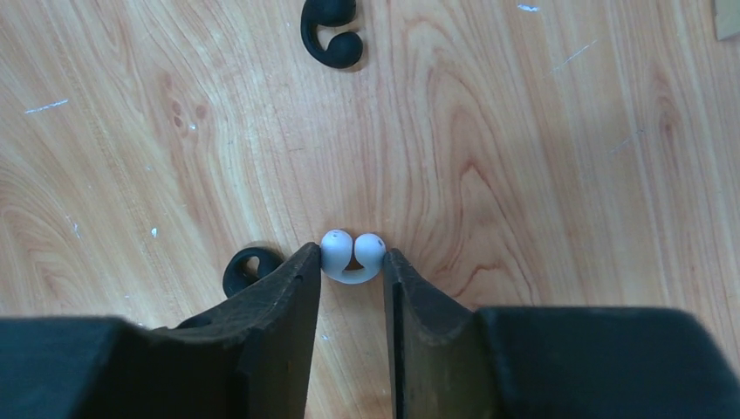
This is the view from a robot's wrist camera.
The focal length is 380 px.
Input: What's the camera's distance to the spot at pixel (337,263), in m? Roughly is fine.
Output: roughly 0.15 m
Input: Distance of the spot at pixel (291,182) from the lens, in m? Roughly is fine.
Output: roughly 0.15 m
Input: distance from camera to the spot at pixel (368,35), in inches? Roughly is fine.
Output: roughly 5 in
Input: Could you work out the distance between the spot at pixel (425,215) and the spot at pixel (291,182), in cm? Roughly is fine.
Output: roughly 6 cm
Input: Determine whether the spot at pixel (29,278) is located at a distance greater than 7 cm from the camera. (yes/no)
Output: yes
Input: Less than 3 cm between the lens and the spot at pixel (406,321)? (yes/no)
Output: no
